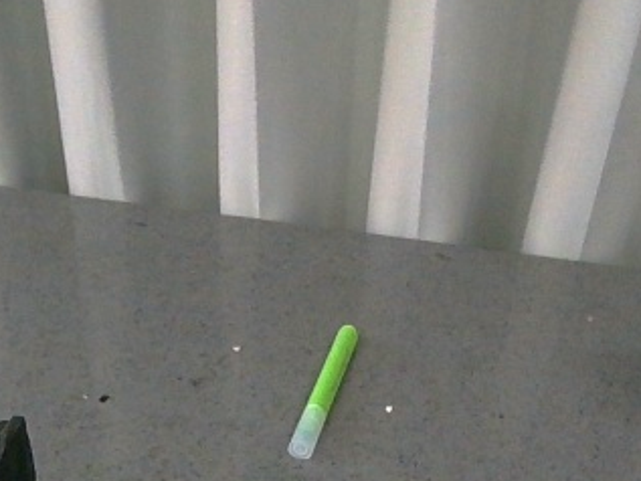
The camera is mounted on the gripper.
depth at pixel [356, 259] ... 70.7 centimetres
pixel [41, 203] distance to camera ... 76.9 centimetres
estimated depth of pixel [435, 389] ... 55.7 centimetres
